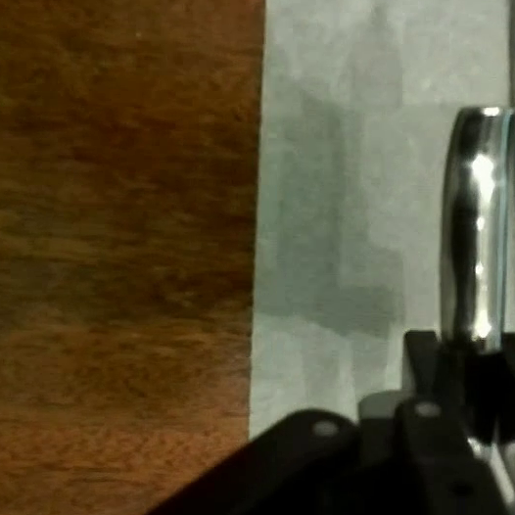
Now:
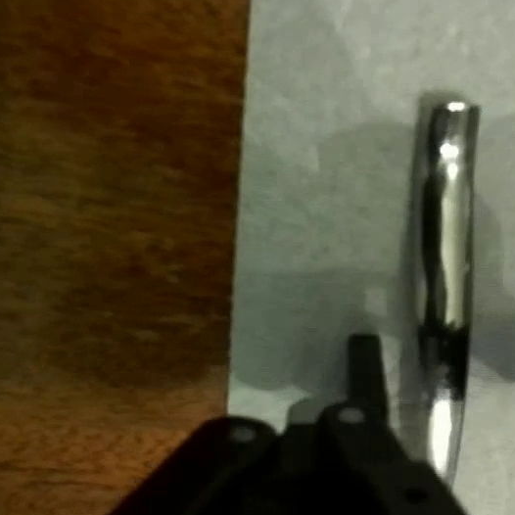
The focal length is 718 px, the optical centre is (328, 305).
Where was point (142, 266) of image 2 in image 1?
[163, 294]
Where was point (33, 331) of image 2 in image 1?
[75, 350]
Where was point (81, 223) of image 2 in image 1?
[113, 260]
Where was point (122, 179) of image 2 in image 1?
[146, 223]
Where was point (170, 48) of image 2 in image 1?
[182, 117]
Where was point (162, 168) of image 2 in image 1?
[177, 213]
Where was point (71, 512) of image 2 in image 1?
[107, 505]
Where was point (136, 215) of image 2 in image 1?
[157, 252]
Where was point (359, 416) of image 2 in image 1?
on the gripper
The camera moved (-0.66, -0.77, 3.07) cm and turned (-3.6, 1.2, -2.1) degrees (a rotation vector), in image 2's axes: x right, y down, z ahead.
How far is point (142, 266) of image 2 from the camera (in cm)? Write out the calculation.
Same point in image 1: (163, 294)
Lens distortion: small
Corrected for the turn = (163, 294) rotated by (3.6, -1.2, 2.1) degrees = (148, 242)
Parallax in y = 242 - 266 = -24 px
Pixels from centre = 242 - 305 = -63 px
Depth = (focal length · move down - pixels from centre · move ahead) / parallax = (718 · (-0.77) - (-63) · 3.07) / (-24) = (-552.86 - (-193.41)) / (-24) = -359.45 / (-24) = 15.0 cm
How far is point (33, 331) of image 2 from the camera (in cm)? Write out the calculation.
Same point in image 1: (75, 350)
Lens distortion: small
Corrected for the turn = (75, 350) rotated by (3.6, -1.2, 2.1) degrees = (58, 295)
Parallax in y = 295 - 331 = -36 px
Pixels from centre = 295 - 305 = -10 px
Depth = (focal length · move down - pixels from centre · move ahead) / parallax = (718 · (-0.77) - (-10) · 3.07) / (-36) = (-552.86 - (-30.7)) / (-36) = -522.16 / (-36) = 14.5 cm
